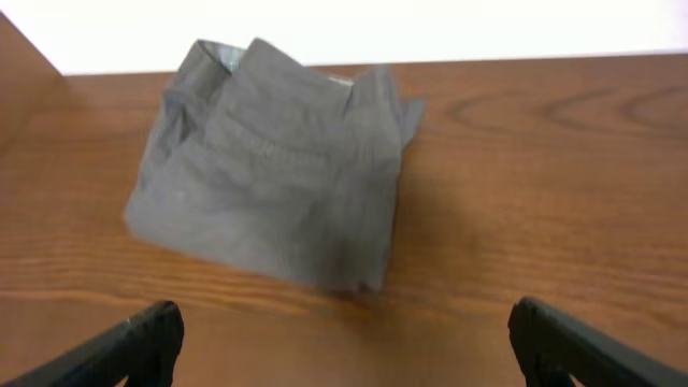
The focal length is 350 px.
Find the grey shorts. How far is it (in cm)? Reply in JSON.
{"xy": [269, 184], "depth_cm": 35.8}
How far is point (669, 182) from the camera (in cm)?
36.1
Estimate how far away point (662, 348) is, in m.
0.284
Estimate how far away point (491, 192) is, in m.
0.374
